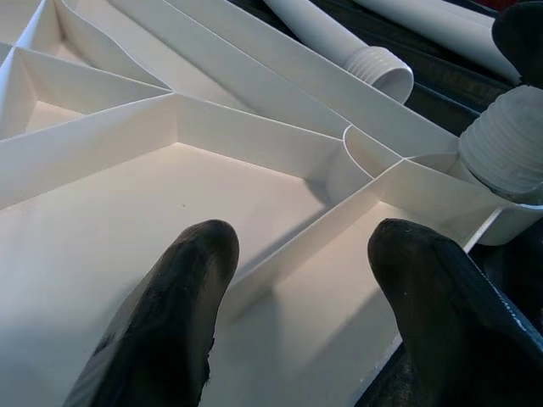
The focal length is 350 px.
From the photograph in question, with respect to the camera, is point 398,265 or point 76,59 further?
point 76,59

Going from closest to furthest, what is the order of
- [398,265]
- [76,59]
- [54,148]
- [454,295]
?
[454,295], [398,265], [54,148], [76,59]

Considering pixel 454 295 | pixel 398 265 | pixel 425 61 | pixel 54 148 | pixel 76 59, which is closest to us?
pixel 454 295

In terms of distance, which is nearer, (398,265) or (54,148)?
(398,265)

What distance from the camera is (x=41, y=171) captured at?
0.161 metres

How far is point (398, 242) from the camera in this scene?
87 mm

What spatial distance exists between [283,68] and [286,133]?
0.092 m

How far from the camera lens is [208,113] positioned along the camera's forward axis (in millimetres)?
194

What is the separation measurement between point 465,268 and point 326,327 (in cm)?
7.5

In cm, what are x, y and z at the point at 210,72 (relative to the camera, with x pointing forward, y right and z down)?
(26.2, -4.8, -9.8)

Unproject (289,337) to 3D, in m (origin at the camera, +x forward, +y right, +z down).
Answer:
(0.128, 0.006, 0.051)

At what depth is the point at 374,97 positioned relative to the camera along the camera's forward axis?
0.228 meters

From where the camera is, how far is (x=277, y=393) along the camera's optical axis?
11.3 cm

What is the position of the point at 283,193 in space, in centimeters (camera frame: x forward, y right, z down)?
(18.7, 0.5, -0.4)

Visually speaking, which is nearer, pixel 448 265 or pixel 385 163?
pixel 448 265

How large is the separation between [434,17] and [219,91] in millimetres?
287

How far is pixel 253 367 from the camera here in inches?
4.69

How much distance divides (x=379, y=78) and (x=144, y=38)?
19.0cm

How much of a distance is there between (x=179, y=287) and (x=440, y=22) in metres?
0.432

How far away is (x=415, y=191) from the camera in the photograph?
0.590 ft

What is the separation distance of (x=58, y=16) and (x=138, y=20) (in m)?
0.064

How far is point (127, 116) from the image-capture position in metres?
0.180

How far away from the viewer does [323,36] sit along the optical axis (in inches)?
12.12
